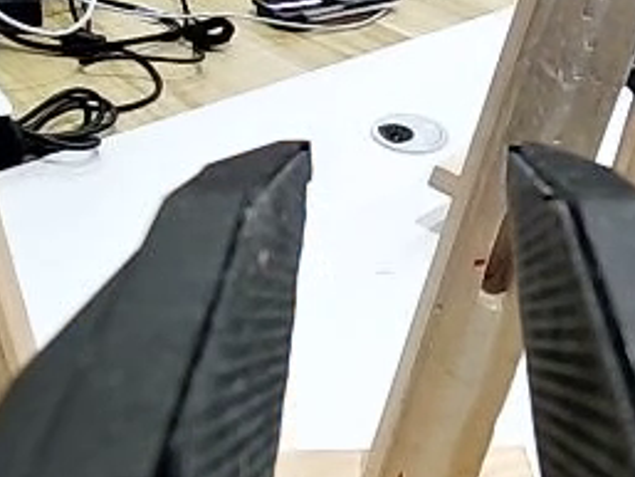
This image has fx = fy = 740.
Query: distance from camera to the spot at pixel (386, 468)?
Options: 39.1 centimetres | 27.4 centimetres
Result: 27.4 centimetres
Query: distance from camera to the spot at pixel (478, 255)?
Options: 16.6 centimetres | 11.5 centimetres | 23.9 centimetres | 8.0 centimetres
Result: 23.9 centimetres
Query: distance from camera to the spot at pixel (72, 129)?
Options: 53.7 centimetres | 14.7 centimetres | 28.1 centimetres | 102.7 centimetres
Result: 53.7 centimetres
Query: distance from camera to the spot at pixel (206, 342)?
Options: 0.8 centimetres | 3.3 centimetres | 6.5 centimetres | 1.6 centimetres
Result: 6.5 centimetres
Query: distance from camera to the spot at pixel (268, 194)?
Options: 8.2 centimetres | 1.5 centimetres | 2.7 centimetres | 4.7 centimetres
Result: 8.2 centimetres
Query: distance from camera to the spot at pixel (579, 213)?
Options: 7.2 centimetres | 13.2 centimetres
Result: 7.2 centimetres
